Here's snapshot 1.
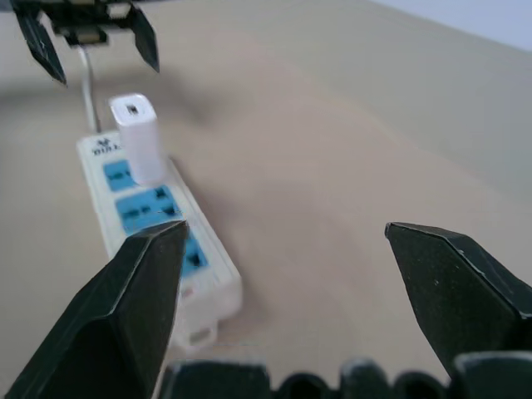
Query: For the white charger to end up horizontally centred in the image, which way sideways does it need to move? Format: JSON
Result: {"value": "right"}
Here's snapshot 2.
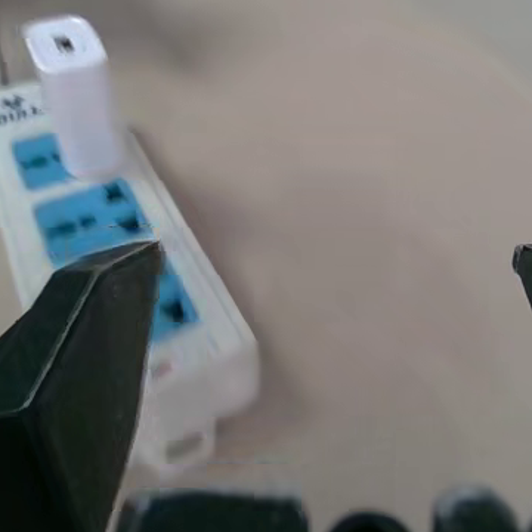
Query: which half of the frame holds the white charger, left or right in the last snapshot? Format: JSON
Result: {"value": "left"}
